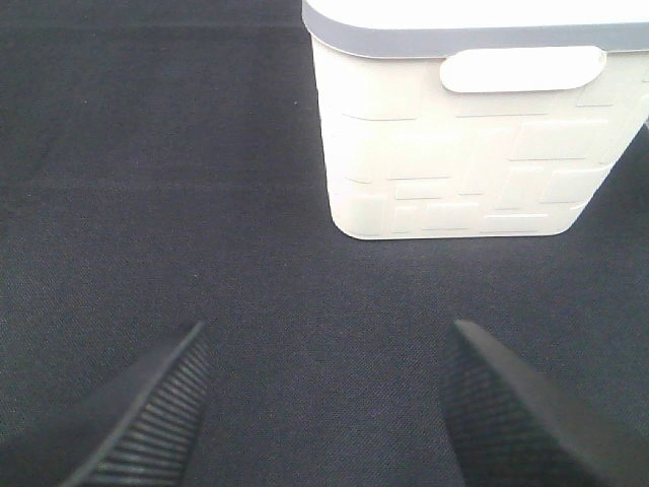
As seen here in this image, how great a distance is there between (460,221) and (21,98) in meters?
0.452

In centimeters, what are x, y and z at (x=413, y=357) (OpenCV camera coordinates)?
(6.0, 9.0, 34.7)

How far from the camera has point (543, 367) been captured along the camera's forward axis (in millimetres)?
342

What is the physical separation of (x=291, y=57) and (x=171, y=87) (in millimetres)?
135

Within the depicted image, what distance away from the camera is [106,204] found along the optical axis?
433 mm

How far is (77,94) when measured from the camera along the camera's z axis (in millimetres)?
527

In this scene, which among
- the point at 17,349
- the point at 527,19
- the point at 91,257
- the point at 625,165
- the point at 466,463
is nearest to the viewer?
the point at 466,463

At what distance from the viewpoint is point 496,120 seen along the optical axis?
31.0cm

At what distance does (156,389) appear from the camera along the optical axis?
8.9cm

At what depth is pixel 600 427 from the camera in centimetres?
7.7

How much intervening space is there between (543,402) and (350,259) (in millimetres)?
315

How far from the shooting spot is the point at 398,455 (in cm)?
30.8

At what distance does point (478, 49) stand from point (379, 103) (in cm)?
6.1

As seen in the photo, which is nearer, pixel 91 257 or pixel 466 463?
pixel 466 463

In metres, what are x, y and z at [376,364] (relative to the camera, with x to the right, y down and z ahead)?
(0.035, 0.094, 0.344)

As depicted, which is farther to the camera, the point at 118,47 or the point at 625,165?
the point at 118,47

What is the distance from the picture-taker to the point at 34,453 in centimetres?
7.1

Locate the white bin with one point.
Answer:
[456, 152]
